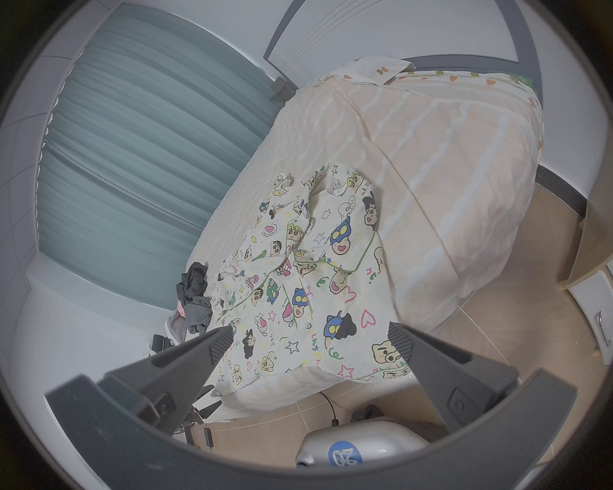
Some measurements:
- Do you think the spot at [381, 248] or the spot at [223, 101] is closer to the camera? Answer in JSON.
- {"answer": "spot at [381, 248]"}
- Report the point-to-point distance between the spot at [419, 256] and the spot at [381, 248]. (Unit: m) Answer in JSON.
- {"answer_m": 0.051}
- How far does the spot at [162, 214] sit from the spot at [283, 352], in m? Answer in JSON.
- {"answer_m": 1.945}
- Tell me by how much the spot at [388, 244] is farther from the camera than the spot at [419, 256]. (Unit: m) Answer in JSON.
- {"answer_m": 0.035}
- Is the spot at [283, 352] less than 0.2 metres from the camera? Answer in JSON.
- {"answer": false}
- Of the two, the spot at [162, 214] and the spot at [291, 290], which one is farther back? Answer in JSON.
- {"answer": "spot at [162, 214]"}
